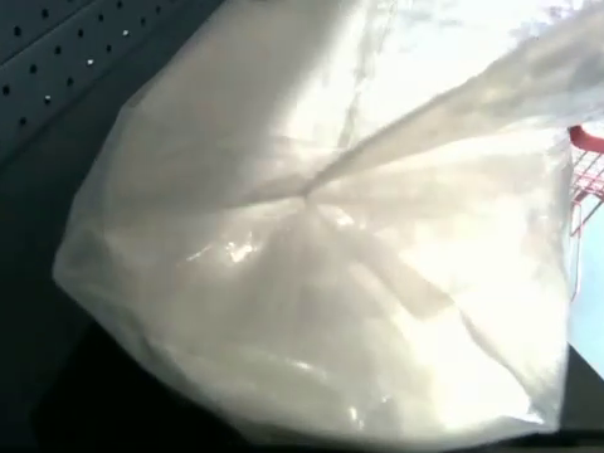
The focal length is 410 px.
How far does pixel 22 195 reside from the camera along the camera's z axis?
9.80 inches

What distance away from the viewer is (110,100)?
0.30 metres

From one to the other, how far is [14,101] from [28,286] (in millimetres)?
132

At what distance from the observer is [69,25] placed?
0.945 ft

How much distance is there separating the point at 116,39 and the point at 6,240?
19.5cm

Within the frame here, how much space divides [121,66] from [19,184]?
134 millimetres

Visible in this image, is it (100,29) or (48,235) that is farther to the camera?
(100,29)

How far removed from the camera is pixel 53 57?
28.1 cm

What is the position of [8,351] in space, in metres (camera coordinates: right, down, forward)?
(-0.149, 0.063, 0.195)

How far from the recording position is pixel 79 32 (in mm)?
299

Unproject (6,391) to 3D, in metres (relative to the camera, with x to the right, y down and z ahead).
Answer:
(-0.142, 0.080, 0.185)

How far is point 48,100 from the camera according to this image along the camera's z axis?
28.5cm

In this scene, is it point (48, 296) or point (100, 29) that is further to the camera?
point (100, 29)

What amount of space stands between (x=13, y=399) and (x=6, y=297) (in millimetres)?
55

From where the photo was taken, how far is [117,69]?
32.7cm

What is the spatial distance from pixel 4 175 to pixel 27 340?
12.2 cm

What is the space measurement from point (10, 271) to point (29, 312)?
0.098 feet

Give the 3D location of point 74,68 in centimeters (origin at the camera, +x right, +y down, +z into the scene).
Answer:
(-17.2, -12.0, 29.9)

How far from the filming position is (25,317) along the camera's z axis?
206 millimetres

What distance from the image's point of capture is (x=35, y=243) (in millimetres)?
230
